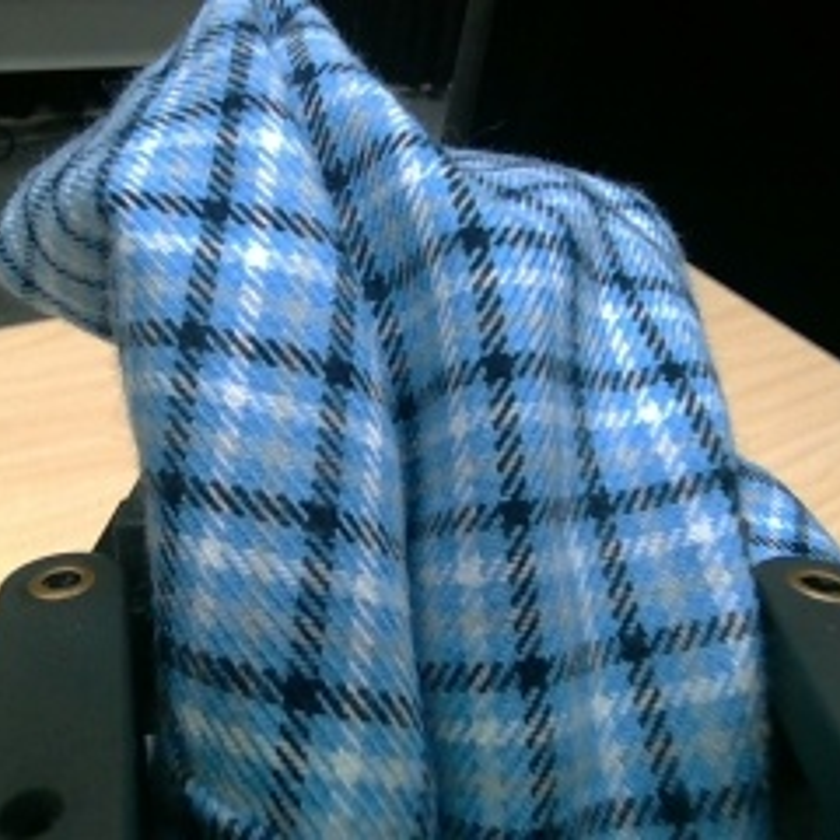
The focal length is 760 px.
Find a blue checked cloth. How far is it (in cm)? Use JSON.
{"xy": [463, 512], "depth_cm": 6.0}
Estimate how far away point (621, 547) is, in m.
0.063
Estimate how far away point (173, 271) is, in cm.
5.7
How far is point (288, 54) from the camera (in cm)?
6.7
